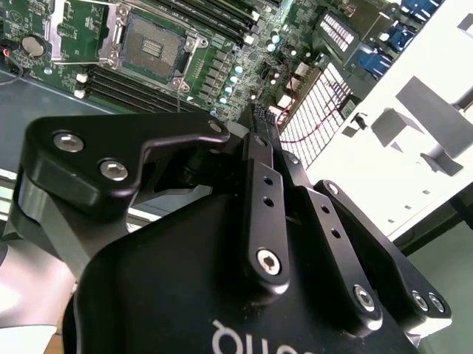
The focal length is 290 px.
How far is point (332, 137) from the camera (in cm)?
20.8
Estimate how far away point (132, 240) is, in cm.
6.6
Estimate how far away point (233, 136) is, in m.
0.13
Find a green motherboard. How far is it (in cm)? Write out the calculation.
Pixel: (127, 55)
Opposite edges: (17, 60), (312, 60)
Size in pixels = 312 - 17 = 295 px
Physical size: about 32.1 cm
Distance from the camera = focal length * physical size / size in pixels = 290 * 32.1 / 295 = 31.6 cm
